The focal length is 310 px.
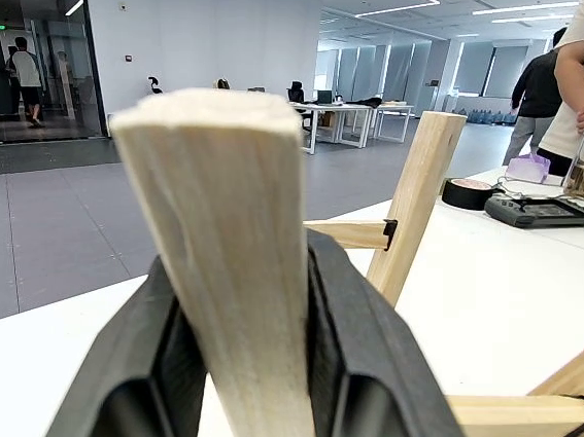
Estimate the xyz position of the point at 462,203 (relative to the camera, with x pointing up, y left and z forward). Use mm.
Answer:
(33, -375, 711)

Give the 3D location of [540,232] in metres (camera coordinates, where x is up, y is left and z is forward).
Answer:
(-0.028, -0.467, 0.614)

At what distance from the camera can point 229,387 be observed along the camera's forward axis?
0.071m

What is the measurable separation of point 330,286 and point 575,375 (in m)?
0.148

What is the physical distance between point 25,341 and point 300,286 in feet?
1.180

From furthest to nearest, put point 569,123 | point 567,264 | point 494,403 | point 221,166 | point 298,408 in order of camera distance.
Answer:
point 569,123 > point 567,264 > point 494,403 > point 298,408 > point 221,166

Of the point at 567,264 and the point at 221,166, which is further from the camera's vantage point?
the point at 567,264

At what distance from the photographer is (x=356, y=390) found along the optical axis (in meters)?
0.053

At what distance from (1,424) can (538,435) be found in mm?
334

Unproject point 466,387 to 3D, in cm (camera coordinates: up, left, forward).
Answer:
(-15.2, -15.6, 28.3)

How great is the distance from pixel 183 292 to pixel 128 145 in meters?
0.029

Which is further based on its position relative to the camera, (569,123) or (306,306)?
(569,123)

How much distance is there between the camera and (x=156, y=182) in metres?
0.052

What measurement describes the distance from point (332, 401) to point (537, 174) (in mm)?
1141

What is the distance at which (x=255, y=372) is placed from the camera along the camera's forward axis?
68 millimetres

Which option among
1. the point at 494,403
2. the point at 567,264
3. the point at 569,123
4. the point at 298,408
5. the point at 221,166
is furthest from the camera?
the point at 569,123

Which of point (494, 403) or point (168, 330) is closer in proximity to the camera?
point (168, 330)

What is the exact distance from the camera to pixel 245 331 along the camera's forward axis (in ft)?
0.205

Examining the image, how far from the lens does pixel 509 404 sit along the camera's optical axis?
12.5 centimetres

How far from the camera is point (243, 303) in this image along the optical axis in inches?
2.36

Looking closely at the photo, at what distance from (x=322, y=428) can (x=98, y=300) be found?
364mm

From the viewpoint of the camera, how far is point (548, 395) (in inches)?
5.61

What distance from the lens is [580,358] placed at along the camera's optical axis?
14.2 cm
